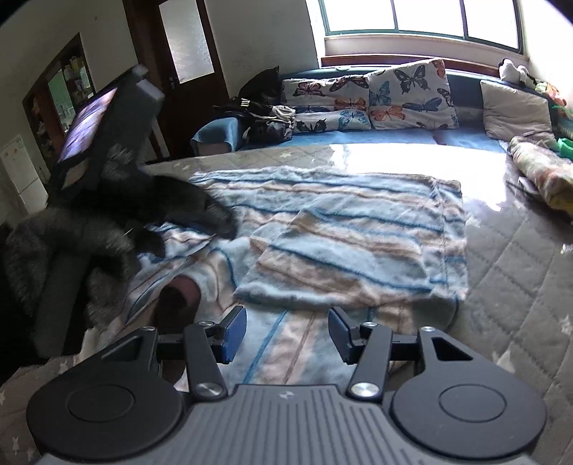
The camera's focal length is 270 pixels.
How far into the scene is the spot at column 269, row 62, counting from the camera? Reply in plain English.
About 165 centimetres from the camera.
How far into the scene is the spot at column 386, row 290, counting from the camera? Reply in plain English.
About 18 centimetres from the camera.
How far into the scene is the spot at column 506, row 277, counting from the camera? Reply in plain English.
About 17 centimetres from the camera.
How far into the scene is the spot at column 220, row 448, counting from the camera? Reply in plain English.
About 4 centimetres from the camera.
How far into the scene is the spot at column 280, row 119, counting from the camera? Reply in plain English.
About 142 centimetres from the camera.
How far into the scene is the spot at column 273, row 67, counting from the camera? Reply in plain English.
About 167 centimetres from the camera.
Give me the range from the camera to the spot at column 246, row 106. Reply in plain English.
It's 143 centimetres away.
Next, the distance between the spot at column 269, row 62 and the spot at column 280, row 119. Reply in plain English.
They're about 70 centimetres apart.
